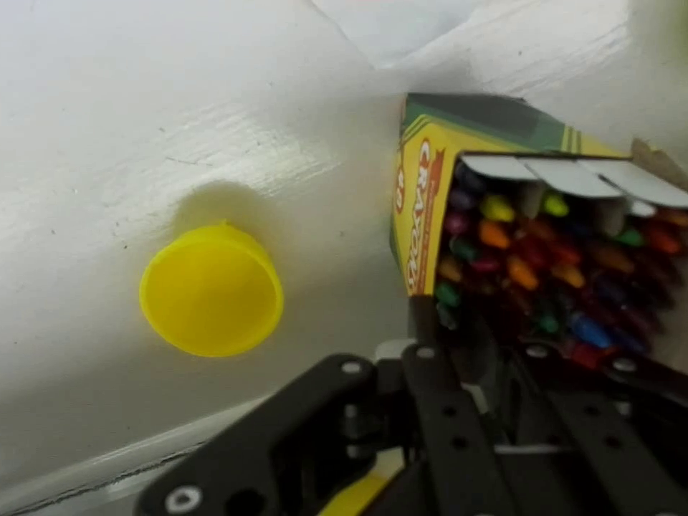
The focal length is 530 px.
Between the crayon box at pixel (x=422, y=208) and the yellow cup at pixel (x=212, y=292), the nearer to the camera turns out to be the crayon box.
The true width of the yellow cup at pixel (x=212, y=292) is 0.061 meters.
